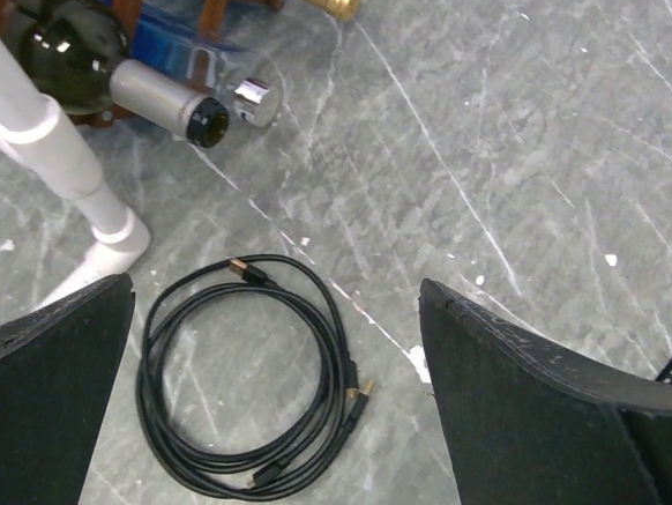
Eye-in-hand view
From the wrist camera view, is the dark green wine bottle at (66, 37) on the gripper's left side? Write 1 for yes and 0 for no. 1
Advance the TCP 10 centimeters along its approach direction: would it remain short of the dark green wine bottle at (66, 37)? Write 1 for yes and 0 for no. 1
